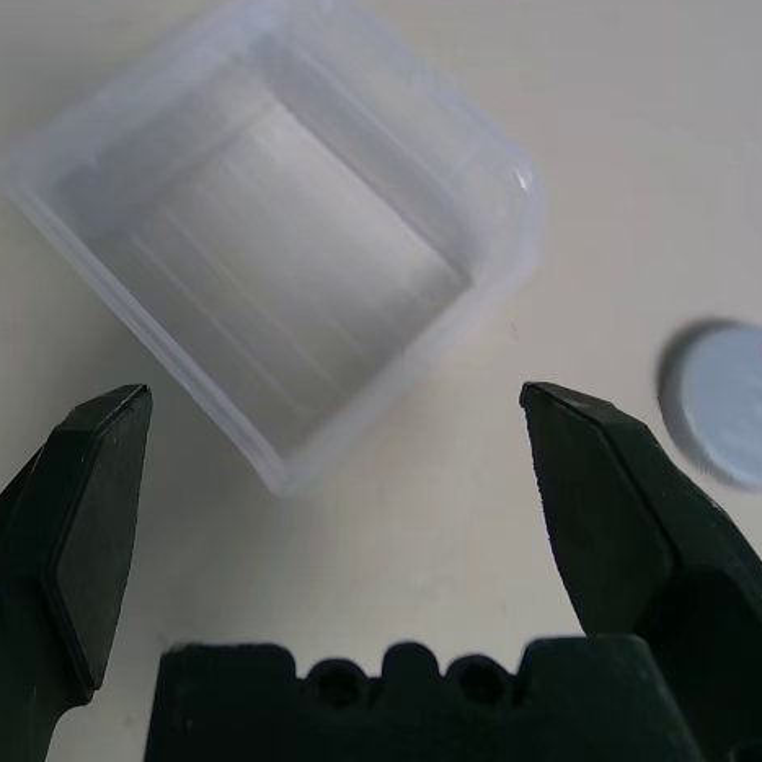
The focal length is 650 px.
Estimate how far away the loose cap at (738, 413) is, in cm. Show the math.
Actual span ≈ 4.9 cm
Edge pixels: (738, 322), (738, 487)
Apparent span = 487 − 322 = 165 px
Depth = focal length × actual span ÷ apparent span = 650 × 4.9 ÷ 165 = 19.3 cm
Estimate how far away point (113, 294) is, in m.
0.19
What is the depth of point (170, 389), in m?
0.18
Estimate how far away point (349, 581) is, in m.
0.17
